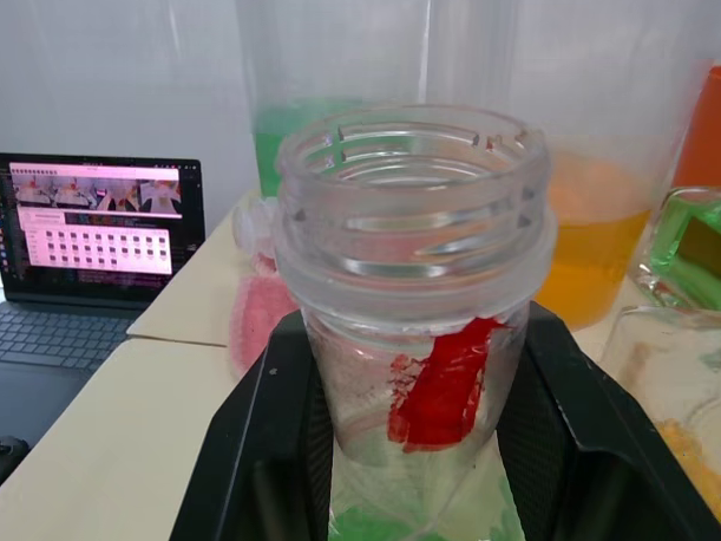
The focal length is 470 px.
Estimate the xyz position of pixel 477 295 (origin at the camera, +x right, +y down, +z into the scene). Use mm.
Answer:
(15, 3, 59)

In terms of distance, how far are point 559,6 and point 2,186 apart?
2.592 ft

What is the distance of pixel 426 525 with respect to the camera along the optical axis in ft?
0.297

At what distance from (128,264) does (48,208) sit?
139 millimetres

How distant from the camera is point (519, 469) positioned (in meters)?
0.070

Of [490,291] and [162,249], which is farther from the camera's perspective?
[162,249]

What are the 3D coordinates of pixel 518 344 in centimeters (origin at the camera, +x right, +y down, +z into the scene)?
(2.3, 1.1, 6.7)

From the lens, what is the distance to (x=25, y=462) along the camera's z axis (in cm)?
24.9

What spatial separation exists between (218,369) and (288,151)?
0.266 meters

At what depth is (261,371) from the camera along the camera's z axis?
6.6cm

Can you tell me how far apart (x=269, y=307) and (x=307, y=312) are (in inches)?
10.74

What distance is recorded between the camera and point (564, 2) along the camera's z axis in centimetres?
23.8

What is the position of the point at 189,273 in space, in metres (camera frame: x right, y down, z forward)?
(-0.151, 0.002, 0.408)

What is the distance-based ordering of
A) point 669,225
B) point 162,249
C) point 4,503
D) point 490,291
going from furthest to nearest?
point 162,249
point 669,225
point 4,503
point 490,291

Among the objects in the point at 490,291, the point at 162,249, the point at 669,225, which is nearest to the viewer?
the point at 490,291

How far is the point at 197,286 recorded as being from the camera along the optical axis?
391mm

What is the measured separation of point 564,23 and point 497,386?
0.247 metres

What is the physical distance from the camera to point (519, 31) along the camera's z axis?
0.802 feet

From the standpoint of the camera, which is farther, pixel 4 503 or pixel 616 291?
pixel 616 291

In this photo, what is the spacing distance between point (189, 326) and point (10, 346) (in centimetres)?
54.2

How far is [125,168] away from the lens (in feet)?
2.209

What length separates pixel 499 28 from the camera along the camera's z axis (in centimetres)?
24.3

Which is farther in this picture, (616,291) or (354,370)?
(616,291)
